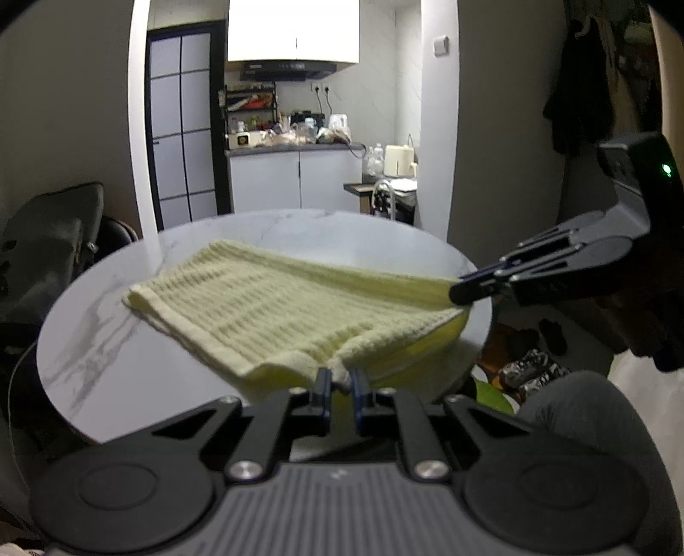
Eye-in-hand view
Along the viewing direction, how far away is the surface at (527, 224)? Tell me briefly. I'd estimate 1.457 meters.
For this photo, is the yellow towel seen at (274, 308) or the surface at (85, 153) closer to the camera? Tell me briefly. The nearer one is the yellow towel seen at (274, 308).
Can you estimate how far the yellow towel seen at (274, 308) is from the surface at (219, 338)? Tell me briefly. ~0.058 meters
